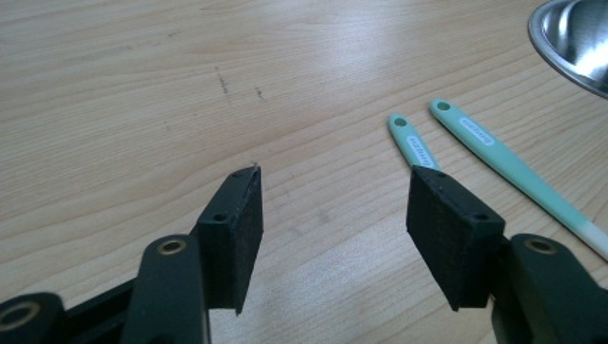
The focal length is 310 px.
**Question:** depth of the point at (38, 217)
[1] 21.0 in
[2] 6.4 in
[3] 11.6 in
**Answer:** [2]

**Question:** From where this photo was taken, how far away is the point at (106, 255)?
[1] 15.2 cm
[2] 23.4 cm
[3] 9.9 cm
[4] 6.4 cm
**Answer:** [1]

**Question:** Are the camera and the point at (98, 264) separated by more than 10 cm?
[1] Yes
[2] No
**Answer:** [1]

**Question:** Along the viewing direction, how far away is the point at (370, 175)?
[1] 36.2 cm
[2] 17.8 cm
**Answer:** [2]

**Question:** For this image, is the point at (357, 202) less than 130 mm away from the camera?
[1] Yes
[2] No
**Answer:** [2]

